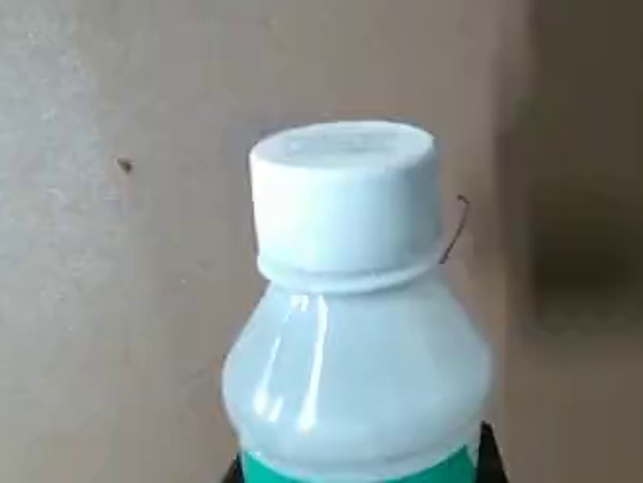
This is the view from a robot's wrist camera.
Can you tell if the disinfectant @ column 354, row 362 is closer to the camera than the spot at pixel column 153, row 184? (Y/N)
Y.
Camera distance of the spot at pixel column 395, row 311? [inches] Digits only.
4.3
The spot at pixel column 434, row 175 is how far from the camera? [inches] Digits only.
4.4
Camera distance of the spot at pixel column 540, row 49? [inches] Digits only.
6.4
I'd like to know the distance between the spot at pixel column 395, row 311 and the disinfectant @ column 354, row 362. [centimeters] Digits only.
0.9
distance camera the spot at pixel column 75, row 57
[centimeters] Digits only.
18.6
